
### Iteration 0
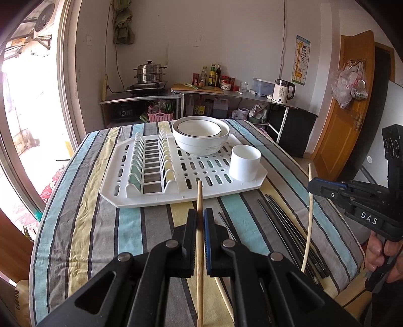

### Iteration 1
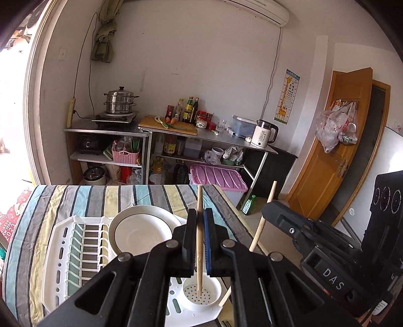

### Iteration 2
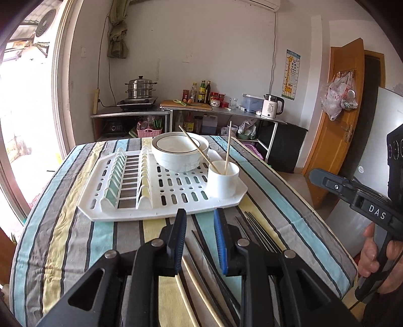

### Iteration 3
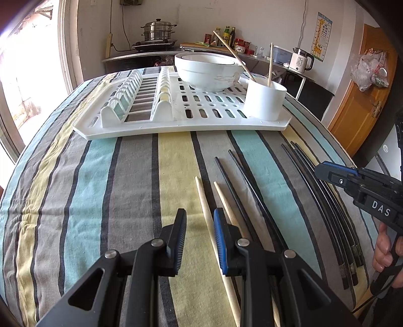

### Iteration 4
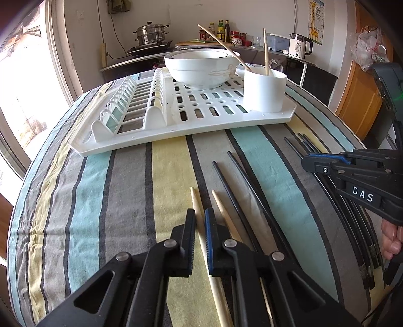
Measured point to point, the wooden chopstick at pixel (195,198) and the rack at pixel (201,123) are 10 centimeters apart.
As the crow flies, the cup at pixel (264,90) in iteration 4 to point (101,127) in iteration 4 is 23 centimeters.
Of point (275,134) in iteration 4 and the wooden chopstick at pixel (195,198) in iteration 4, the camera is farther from point (275,134) in iteration 4.
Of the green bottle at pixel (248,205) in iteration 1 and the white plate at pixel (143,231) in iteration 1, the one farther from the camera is the green bottle.
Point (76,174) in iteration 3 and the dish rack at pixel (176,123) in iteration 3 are 15 centimeters apart.
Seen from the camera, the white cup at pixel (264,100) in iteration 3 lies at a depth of 21 centimeters.
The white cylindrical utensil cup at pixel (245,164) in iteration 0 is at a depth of 31 centimeters.
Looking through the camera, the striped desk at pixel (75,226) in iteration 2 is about 22 centimeters away.
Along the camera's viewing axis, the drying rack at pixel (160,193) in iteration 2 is 33 centimeters out.
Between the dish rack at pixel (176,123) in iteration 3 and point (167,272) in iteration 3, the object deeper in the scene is the dish rack at pixel (176,123) in iteration 3.
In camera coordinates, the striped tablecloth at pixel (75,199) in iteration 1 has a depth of 36 centimeters.
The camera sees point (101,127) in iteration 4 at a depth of 17 centimeters.
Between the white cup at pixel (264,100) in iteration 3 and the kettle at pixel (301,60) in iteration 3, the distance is 127 centimeters.
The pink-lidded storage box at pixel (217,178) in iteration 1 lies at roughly 143 centimeters from the camera.
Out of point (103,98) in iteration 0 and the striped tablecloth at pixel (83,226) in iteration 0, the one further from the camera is point (103,98) in iteration 0.
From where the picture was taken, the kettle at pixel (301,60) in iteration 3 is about 82 centimeters away.
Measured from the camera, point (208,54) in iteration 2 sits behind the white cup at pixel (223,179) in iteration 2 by 98 centimeters.
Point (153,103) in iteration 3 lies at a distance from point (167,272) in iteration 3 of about 25 centimeters.
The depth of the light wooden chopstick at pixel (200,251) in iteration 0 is 11 centimeters.
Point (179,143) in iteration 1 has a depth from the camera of 145 centimeters.
